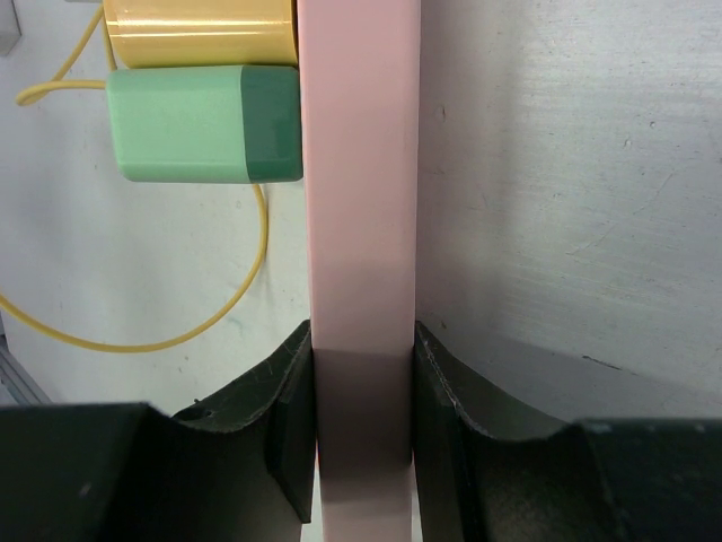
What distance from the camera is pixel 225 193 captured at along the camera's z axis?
0.200 meters

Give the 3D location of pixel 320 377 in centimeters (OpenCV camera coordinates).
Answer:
(-1.3, 2.6, 11.5)

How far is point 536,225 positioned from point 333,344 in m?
0.061

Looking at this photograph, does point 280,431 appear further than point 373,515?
No

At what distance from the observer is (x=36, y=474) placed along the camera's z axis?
0.103 feet

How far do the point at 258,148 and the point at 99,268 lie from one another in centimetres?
27.7

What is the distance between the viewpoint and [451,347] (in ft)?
0.464

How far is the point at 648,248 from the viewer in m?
0.101

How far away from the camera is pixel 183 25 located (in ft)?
0.321

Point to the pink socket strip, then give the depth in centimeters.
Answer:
(361, 192), 10.2 centimeters

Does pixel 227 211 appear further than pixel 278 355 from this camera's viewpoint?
Yes

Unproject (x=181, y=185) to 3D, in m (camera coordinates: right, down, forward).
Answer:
(-0.096, -0.047, 0.223)

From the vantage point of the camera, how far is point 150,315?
0.924ft

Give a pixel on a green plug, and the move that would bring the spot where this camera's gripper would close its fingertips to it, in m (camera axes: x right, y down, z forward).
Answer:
(192,122), offset (-0.040, -0.054, -0.047)

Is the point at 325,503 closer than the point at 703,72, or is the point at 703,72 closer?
the point at 703,72

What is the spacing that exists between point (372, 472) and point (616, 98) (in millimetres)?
111

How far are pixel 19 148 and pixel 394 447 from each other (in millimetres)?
426

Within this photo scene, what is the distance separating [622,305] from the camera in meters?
0.107

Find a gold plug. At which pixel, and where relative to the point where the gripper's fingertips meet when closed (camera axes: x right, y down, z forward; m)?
[197, 32], offset (-0.037, -0.073, -0.051)

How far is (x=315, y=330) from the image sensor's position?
0.367ft
